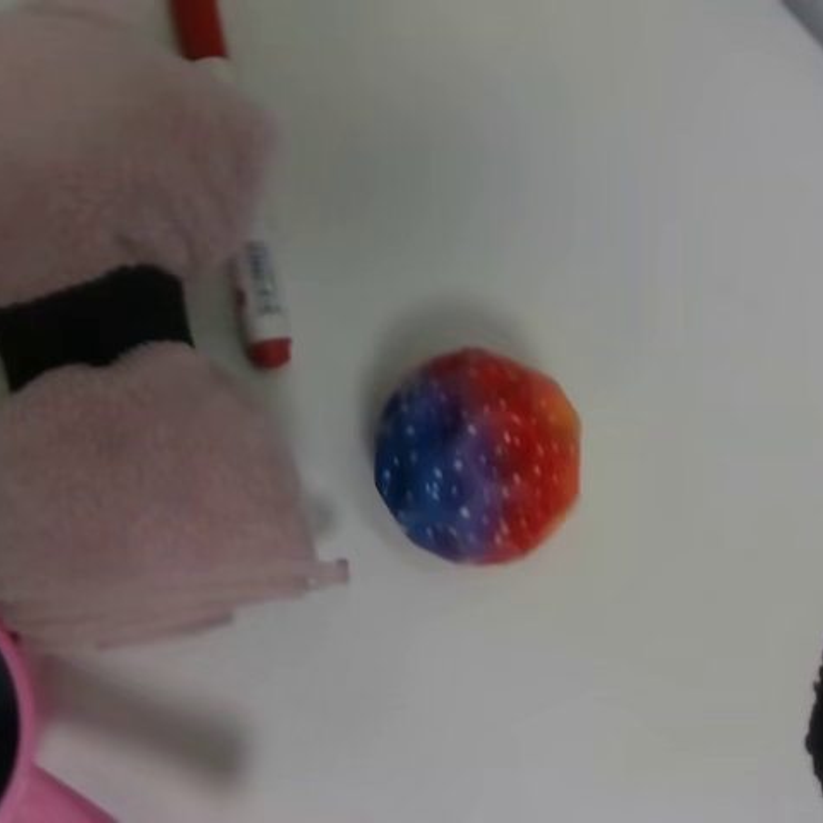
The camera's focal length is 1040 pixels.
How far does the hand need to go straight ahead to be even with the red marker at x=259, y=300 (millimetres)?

236 millimetres

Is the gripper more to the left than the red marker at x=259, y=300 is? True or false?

false

